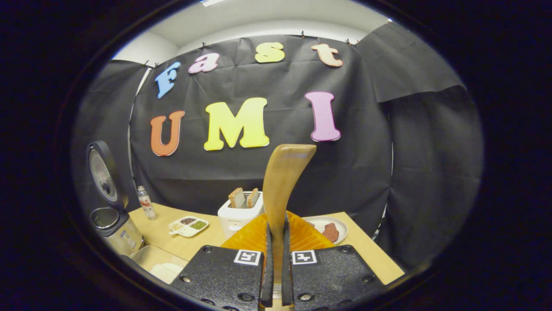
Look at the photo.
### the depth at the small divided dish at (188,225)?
429 mm

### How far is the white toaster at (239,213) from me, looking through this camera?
334 mm

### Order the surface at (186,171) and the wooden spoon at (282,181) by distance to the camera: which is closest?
The wooden spoon at (282,181)

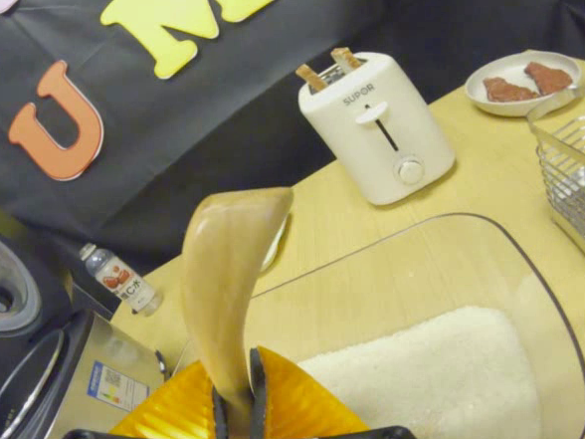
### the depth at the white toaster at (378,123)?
311 mm

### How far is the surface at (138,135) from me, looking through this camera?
633 mm

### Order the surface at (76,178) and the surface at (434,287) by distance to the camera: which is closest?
The surface at (434,287)

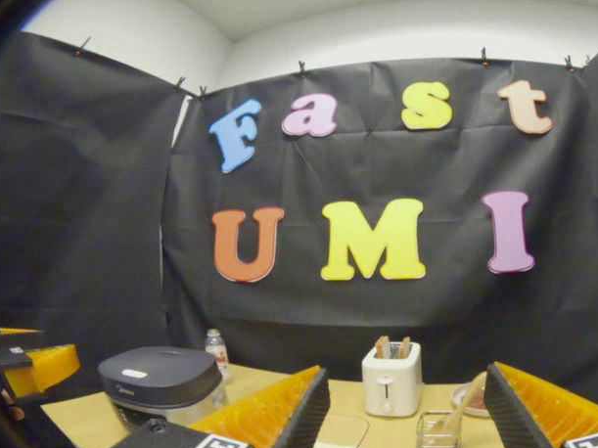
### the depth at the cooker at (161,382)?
398 mm

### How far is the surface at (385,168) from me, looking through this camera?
1087 mm

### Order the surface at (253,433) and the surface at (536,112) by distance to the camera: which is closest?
The surface at (253,433)

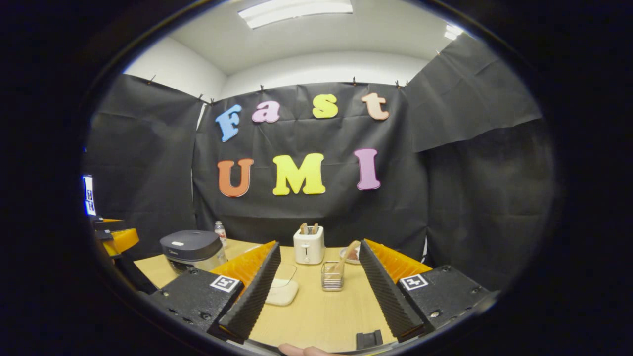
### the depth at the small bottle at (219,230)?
727 mm

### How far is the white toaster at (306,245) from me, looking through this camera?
630 mm

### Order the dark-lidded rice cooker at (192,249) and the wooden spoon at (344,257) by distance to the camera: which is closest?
The dark-lidded rice cooker

